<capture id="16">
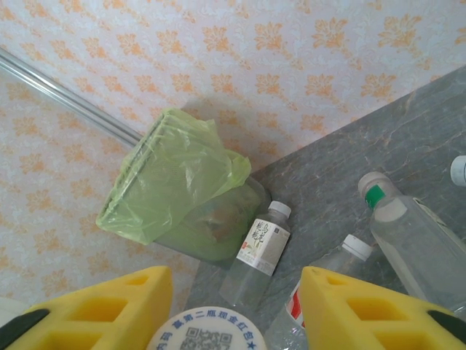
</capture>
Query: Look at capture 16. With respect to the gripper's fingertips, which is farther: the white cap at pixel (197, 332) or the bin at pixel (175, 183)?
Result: The bin
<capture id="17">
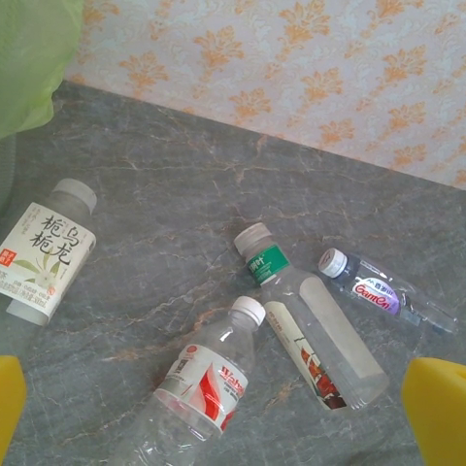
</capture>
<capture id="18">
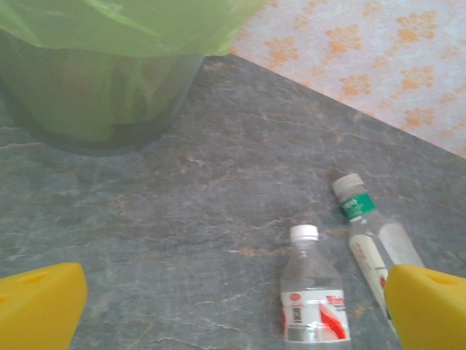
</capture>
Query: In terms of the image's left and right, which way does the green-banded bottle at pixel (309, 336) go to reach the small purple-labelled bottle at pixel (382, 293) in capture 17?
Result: Right
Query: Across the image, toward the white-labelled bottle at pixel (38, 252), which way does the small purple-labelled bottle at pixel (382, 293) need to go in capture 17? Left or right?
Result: Left
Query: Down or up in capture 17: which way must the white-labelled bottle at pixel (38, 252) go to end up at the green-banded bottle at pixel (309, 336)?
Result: Down
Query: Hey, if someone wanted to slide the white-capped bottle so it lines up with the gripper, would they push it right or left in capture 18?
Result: Left
